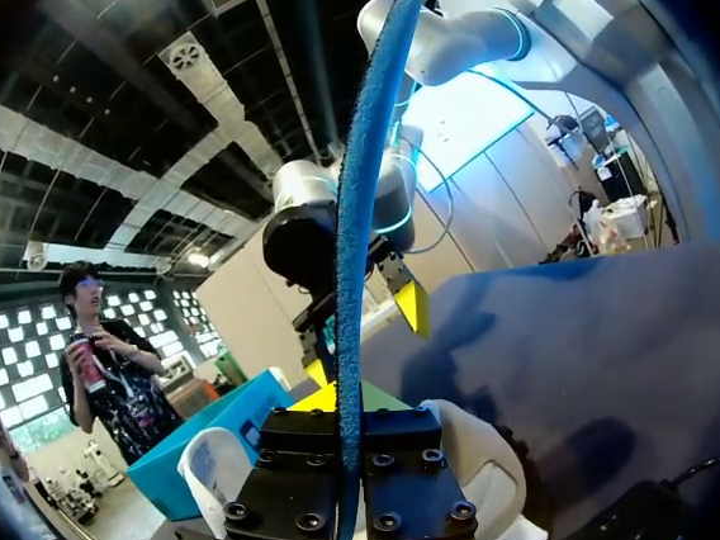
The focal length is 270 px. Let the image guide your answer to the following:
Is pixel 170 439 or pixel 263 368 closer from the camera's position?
pixel 170 439

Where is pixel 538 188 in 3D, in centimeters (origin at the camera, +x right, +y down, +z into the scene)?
(173.7, -81.0, 210.9)

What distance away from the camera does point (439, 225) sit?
207.6 cm

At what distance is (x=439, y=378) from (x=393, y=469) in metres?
0.349

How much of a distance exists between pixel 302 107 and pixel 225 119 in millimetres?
1834

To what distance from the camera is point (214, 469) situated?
10.6 cm

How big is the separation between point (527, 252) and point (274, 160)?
6.360 meters

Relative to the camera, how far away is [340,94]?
5314 millimetres

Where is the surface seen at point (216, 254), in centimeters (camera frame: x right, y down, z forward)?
(-433.0, -51.1, 726.6)

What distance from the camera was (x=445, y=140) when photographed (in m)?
1.659

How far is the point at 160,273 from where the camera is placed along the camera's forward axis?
672.8 centimetres

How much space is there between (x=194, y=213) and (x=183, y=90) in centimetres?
340.8

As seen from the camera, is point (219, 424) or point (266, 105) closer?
point (219, 424)

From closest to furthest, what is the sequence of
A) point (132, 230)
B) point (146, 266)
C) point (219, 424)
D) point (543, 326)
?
point (543, 326)
point (219, 424)
point (132, 230)
point (146, 266)

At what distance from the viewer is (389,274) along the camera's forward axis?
221 mm

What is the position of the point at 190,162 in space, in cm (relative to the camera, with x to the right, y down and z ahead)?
(-376.0, -245.3, 479.8)

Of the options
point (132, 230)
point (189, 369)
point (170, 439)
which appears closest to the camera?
point (170, 439)

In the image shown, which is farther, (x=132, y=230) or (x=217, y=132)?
(x=132, y=230)

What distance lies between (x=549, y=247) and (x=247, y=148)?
20.610ft

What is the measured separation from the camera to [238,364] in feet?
7.865

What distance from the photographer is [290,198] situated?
13.43 inches

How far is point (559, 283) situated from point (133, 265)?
29.228 ft

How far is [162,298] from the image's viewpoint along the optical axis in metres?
6.650
